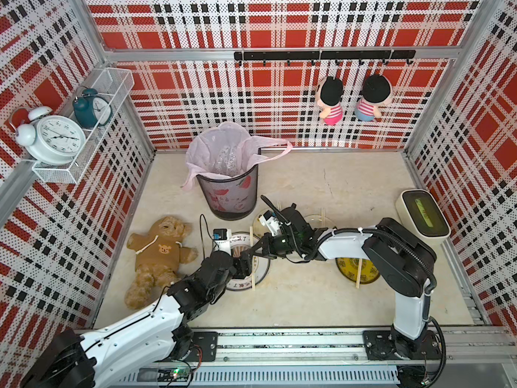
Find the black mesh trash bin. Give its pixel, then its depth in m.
(235, 198), 0.893 m
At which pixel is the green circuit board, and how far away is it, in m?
(181, 374), 0.703 m
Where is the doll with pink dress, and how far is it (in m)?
(330, 106), 0.991 m
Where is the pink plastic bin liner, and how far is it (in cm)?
(224, 150), 98.2 cm
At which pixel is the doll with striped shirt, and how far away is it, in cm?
(367, 109), 100.6 cm
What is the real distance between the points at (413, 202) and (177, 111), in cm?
97.7
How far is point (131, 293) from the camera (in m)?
0.73
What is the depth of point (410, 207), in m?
0.96
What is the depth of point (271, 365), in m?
0.73
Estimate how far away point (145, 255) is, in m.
0.84
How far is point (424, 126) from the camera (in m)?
1.14
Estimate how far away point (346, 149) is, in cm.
129.0
